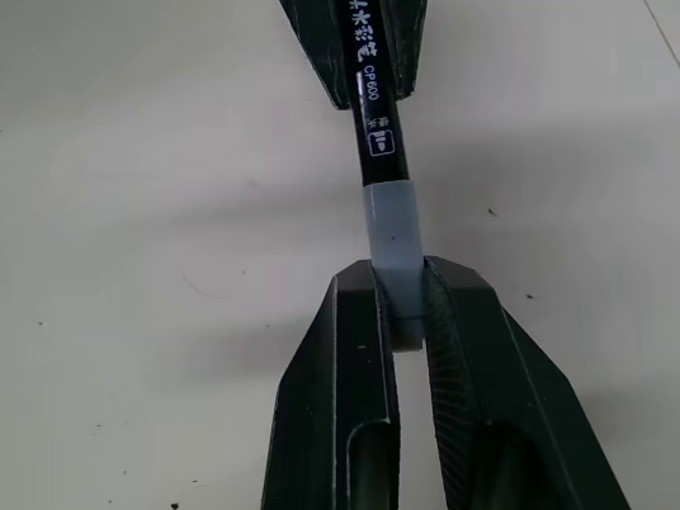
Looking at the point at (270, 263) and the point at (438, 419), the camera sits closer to the point at (438, 419).
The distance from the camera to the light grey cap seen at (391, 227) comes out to 10 cm.
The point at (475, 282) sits 8 cm from the camera.
